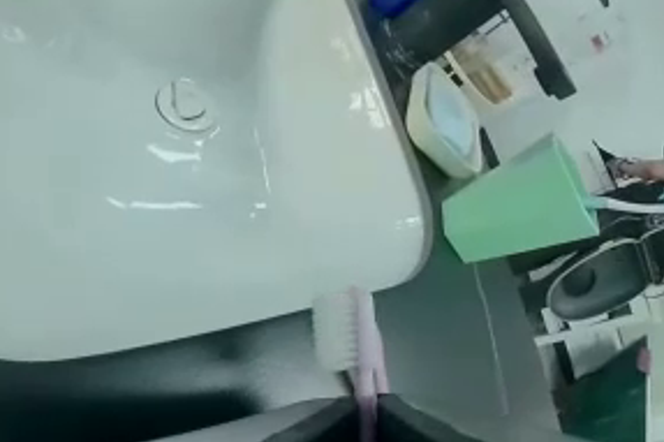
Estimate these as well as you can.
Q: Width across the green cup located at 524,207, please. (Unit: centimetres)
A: It measures about 5.6 cm.
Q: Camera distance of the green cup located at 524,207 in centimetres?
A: Somewhere near 19.9 cm.
